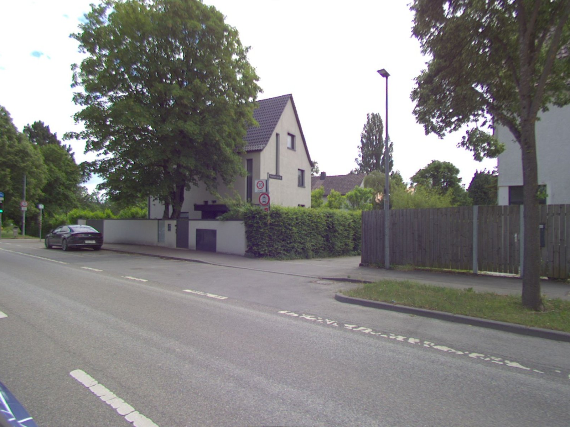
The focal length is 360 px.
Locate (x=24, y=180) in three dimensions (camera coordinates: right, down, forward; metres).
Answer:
(-25.42, -3.15, 34.11)

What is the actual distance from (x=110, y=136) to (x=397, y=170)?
155 ft

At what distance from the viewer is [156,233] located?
21017 mm

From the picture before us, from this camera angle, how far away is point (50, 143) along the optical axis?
51109 mm

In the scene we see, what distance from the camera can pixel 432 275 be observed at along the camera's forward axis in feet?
33.3

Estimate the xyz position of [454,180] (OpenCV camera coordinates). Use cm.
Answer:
(3433, -653, 7268)

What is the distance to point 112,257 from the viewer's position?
16.3 metres

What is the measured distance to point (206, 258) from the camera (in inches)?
604

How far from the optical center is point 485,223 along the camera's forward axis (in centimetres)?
999

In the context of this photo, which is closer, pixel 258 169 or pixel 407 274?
pixel 407 274

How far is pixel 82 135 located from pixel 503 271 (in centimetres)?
2033

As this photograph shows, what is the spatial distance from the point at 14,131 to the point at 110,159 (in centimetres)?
2217

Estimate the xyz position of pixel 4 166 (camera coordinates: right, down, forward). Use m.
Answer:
(-26.38, -4.27, 32.89)

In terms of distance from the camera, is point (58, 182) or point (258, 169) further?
point (58, 182)

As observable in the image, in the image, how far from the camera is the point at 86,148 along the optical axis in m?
19.6

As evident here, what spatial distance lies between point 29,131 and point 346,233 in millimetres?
50867

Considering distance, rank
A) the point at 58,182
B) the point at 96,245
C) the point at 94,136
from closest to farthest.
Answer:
the point at 94,136, the point at 96,245, the point at 58,182

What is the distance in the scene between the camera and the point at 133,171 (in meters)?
18.6

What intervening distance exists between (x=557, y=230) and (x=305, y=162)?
21790 mm

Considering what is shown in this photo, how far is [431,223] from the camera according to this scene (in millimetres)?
10967

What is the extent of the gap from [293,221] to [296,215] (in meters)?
0.54

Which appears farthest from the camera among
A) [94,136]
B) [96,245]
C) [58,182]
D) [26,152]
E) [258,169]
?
[58,182]

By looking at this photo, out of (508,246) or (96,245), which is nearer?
(508,246)
